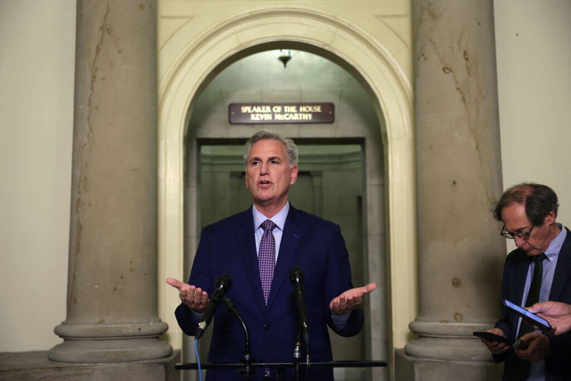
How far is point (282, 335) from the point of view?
2.60 meters

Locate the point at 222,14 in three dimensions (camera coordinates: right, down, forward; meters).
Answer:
(-0.57, -1.58, 5.44)

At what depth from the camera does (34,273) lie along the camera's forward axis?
16.9 ft

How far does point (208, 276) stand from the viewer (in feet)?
9.18

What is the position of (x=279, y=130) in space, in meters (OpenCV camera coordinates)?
(-0.07, -0.72, 7.16)

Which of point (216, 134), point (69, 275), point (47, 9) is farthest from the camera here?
point (216, 134)

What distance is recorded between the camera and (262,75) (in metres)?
7.24

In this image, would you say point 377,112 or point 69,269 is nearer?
point 69,269

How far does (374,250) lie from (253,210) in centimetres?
435

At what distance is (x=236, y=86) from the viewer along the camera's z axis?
7.12 meters

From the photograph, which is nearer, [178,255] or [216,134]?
[178,255]

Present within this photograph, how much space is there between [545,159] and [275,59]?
3408mm

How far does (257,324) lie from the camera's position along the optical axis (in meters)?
2.61

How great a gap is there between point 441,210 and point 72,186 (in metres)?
2.88

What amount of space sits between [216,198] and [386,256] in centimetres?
555

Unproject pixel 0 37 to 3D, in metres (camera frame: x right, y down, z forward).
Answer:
(-2.53, -1.36, 5.34)

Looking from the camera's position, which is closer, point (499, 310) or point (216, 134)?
point (499, 310)

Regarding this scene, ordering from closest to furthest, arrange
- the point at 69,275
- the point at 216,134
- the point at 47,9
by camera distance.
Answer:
1. the point at 69,275
2. the point at 47,9
3. the point at 216,134

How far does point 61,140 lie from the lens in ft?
17.3

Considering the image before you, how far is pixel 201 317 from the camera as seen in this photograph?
8.29 ft

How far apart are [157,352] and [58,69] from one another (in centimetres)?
265

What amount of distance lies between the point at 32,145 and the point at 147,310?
1.84 meters

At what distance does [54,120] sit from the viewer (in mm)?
5289
